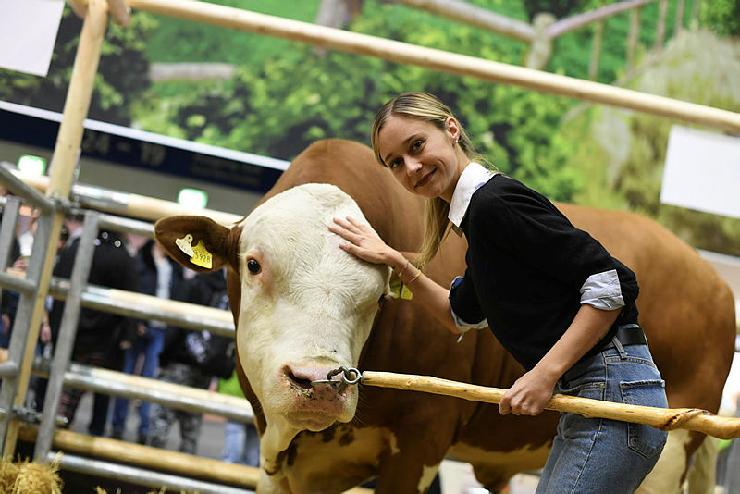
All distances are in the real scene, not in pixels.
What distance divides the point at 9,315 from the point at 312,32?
2.43 m

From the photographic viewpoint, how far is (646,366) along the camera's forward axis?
1772mm

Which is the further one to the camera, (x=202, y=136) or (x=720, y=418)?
(x=202, y=136)

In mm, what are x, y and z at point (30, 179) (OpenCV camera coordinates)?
(-1328, -266, 3090)

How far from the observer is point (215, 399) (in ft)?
10.3

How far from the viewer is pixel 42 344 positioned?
5.75 m

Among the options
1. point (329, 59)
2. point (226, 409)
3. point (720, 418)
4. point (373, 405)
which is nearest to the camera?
point (720, 418)

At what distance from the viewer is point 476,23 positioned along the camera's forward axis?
11.7 meters

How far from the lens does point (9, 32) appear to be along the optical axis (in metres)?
3.10

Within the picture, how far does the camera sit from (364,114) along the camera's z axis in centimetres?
1091

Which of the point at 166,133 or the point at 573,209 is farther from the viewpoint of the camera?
the point at 166,133

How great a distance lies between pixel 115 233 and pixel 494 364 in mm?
2810

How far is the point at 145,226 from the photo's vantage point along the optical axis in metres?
3.13

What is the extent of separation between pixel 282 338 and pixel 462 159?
67 centimetres

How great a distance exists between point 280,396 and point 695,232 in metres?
10.5

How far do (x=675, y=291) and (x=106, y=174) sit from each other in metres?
7.29

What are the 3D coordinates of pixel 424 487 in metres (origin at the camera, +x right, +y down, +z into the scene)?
(0.18, 0.79, 2.60)

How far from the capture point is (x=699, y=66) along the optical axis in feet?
38.5

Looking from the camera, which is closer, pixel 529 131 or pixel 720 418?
pixel 720 418

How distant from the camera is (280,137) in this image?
10617mm

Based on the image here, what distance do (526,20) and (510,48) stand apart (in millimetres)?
468

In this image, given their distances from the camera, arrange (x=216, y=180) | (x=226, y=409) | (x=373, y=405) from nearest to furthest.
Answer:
(x=373, y=405) < (x=226, y=409) < (x=216, y=180)

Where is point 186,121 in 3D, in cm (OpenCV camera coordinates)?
(-243, -166, 1042)
